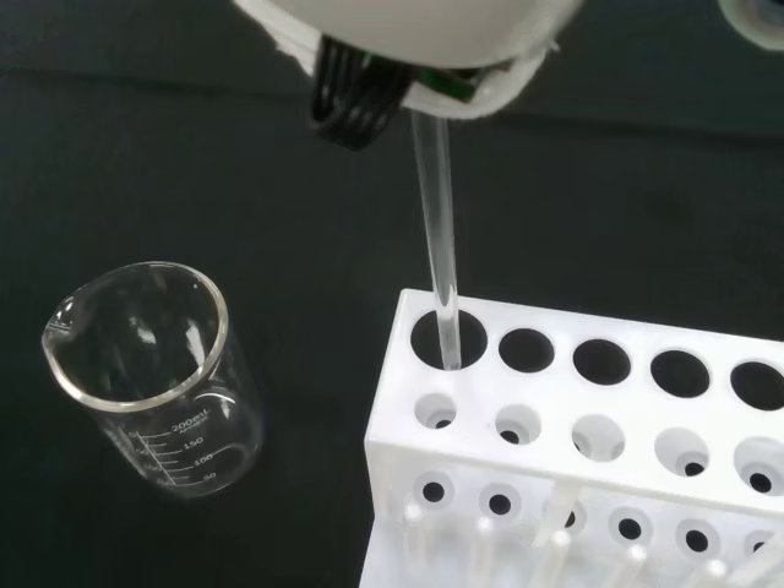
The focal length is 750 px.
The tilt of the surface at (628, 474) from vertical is 89°.
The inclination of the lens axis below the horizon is 54°.
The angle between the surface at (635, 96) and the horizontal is 0°.
